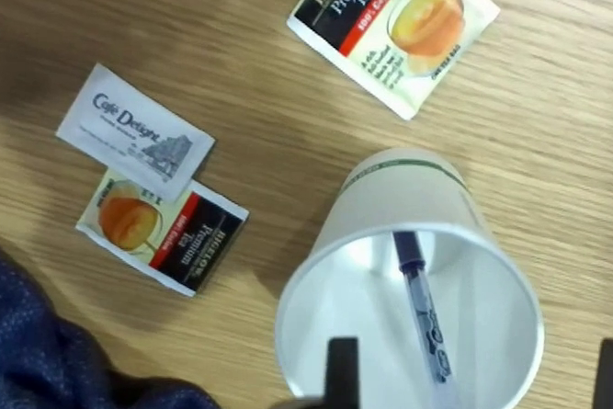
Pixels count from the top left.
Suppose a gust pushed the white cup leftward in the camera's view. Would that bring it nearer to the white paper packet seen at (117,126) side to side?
Yes.

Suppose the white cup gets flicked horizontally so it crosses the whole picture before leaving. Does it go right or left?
Left.

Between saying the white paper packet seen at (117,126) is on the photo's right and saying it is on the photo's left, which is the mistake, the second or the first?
The first.

